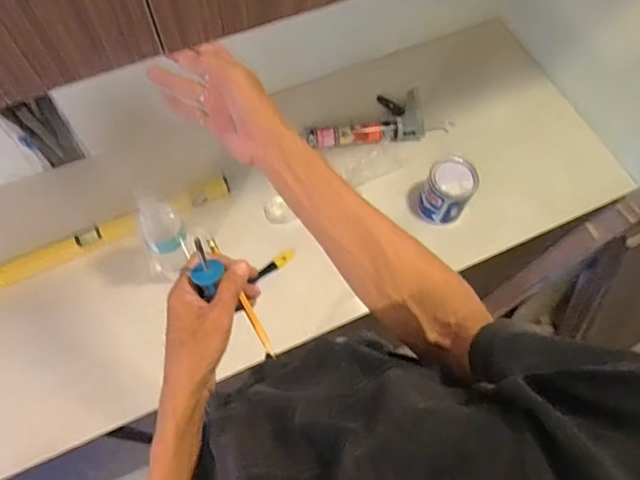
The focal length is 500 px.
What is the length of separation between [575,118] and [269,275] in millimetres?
864

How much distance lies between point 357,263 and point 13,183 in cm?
98.6

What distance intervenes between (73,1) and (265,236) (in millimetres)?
677

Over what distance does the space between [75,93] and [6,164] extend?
0.217 metres

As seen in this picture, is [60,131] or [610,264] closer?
[60,131]

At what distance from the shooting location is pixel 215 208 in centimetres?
109.6

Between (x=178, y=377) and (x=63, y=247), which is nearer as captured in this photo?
(x=178, y=377)

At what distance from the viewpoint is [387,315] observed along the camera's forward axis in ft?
1.486

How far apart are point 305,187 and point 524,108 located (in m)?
1.046

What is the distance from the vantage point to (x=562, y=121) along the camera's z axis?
1.271 meters

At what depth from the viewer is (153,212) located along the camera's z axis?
2.832 ft

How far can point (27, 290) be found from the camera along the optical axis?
3.273 feet

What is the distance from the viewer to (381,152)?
3.746 ft

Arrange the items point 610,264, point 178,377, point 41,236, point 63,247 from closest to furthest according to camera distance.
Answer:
point 178,377, point 63,247, point 41,236, point 610,264

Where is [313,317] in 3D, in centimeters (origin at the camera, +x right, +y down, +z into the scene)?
(-1.2, 15.2, 98.5)

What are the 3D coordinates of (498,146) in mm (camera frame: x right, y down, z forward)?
(490, -255, 1371)

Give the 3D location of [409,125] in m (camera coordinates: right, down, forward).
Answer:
(0.215, -0.273, 1.195)

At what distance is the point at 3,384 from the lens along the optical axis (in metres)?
0.959

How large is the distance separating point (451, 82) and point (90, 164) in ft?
3.017

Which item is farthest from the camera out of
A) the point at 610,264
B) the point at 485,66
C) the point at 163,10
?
the point at 610,264

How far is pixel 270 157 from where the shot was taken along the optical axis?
0.469 metres

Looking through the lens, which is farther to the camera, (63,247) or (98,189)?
(98,189)

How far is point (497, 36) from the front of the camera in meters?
1.255
